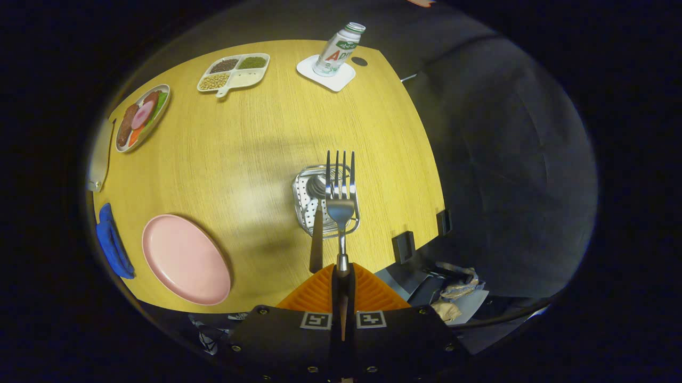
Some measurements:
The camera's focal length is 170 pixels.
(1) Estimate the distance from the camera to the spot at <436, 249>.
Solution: 1008 millimetres
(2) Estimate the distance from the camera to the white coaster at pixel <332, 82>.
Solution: 327 millimetres
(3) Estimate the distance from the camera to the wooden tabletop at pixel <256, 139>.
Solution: 271 millimetres
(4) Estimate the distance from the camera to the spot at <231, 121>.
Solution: 249 millimetres
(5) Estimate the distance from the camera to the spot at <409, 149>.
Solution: 417 millimetres
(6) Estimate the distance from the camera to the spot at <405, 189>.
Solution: 403 millimetres
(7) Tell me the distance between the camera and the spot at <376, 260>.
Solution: 365 millimetres
